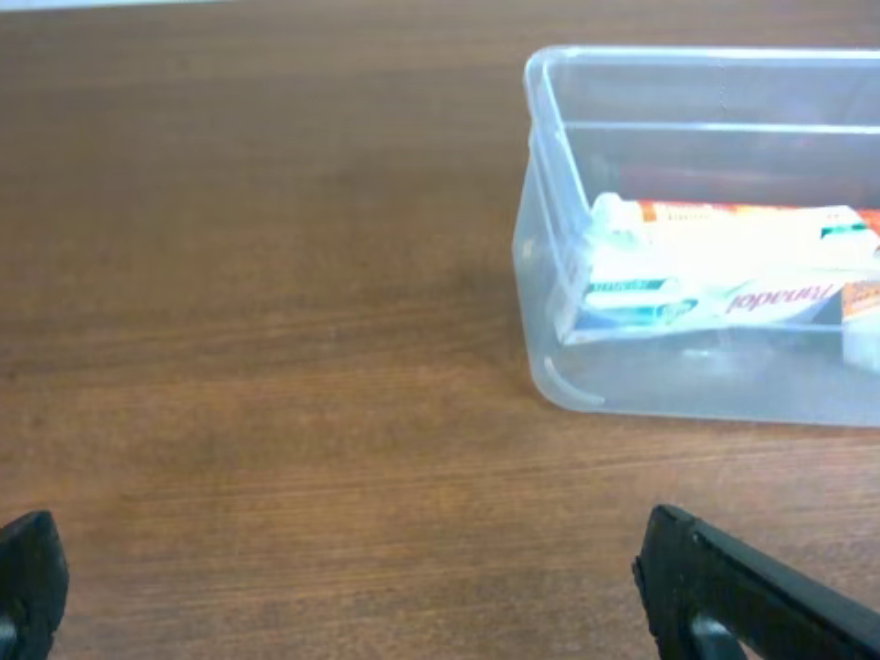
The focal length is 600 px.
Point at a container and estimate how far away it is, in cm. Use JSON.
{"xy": [558, 239], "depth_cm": 22.4}
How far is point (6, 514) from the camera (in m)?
0.23
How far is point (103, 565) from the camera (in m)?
0.21
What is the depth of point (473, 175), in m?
0.36
